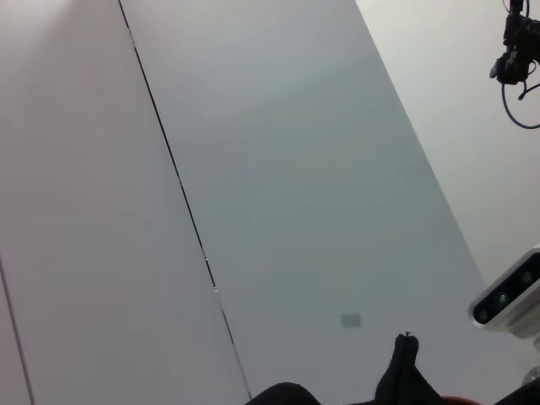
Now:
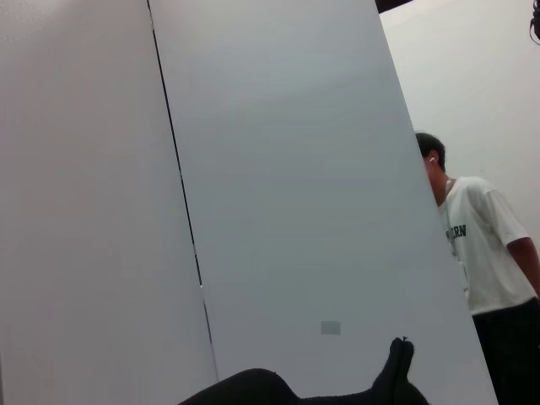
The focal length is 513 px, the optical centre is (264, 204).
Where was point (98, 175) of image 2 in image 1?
[103, 196]
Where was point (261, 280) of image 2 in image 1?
[273, 281]
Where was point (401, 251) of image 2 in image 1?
[407, 238]
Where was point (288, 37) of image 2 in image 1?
[275, 38]
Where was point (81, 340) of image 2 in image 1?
[106, 361]
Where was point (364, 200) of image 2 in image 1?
[366, 191]
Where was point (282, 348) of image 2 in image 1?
[301, 346]
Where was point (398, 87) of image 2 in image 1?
[388, 76]
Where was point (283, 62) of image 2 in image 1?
[272, 62]
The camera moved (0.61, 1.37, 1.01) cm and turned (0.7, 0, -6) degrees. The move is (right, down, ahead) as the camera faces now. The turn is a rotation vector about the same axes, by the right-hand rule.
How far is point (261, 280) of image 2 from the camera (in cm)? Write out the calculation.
Match in image 1: (273, 281)
Lens distortion: small
Without the rotation = (273, 281) rotated by (-0.7, 0, 6) degrees = (265, 288)
Shift in y = 288 - 280 = 8 px, too small to triangulate
Depth ≈ 85.7 cm
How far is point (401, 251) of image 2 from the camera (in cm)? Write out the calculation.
Match in image 1: (407, 238)
Lens distortion: small
Without the rotation = (407, 238) rotated by (-0.7, 0, 6) degrees = (402, 259)
Shift in y = 259 - 251 = 8 px, too small to triangulate
Depth ≈ 82.9 cm
